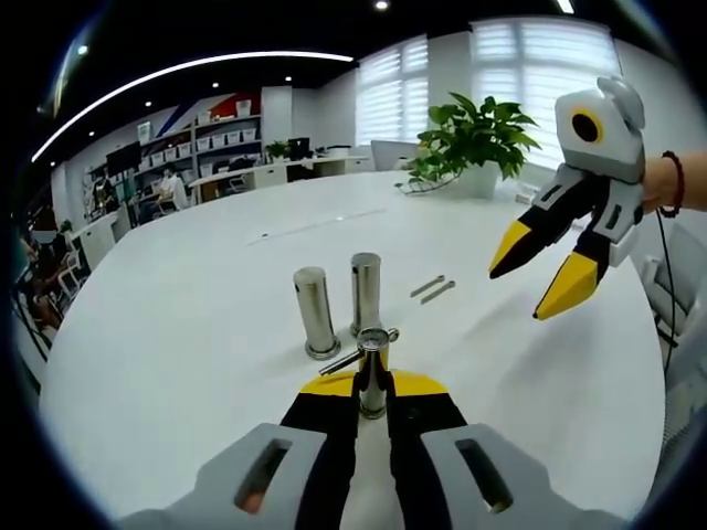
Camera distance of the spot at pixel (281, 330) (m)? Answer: 0.181
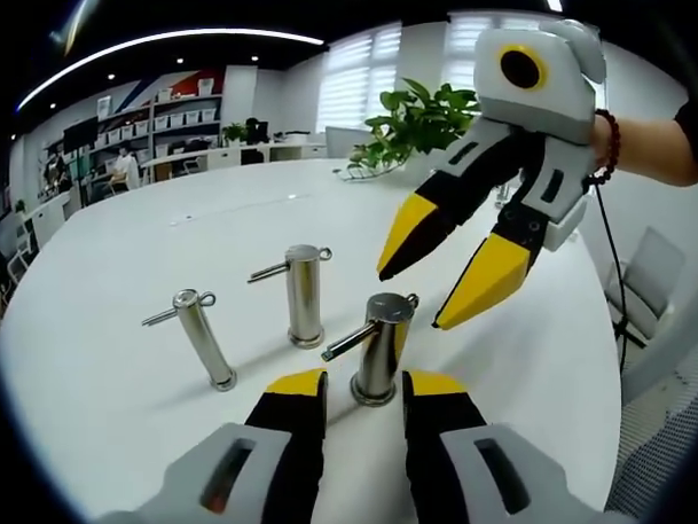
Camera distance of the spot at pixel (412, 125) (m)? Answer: 0.621
